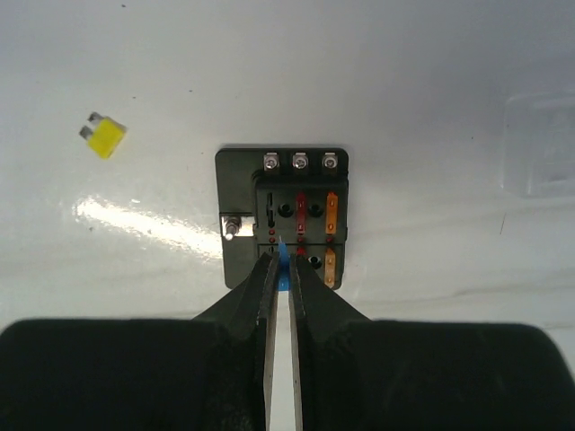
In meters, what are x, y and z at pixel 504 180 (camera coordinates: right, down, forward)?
(0.116, -0.020, 0.190)

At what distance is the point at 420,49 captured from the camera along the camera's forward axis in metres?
0.17

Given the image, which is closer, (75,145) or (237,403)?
(237,403)

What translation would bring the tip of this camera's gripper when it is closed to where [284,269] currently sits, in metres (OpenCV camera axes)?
(0.003, 0.003, -0.006)

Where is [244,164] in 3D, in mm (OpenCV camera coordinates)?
(-24, -28, 187)

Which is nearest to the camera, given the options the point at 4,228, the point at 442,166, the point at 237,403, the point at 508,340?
the point at 508,340

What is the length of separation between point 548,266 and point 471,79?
12.3 cm

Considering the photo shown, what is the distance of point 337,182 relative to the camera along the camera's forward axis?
175 mm

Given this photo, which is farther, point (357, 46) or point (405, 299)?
point (405, 299)

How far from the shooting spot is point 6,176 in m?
0.20

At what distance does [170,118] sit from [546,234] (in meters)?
0.22

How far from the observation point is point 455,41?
166 millimetres

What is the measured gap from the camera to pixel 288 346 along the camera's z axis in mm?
235

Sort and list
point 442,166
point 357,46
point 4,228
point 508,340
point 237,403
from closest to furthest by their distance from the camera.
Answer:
point 508,340 → point 237,403 → point 357,46 → point 442,166 → point 4,228

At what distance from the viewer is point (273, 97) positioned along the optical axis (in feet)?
0.58

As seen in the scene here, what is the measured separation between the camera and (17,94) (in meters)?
0.18

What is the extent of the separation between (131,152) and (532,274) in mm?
243

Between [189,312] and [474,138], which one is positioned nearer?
[474,138]

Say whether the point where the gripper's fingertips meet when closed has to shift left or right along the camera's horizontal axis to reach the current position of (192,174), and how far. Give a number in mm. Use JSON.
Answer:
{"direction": "left", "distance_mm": 48}

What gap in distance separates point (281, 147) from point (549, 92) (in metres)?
0.14

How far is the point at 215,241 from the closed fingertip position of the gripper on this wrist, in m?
0.07

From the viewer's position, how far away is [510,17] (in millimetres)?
162

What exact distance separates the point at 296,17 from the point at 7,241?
0.21 m

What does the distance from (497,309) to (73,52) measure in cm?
28.0

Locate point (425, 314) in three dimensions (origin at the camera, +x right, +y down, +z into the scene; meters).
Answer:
(0.086, 0.062, 0.224)

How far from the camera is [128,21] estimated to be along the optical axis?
0.546 feet

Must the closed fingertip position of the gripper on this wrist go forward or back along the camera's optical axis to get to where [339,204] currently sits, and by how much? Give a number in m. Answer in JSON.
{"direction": "forward", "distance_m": 0.028}
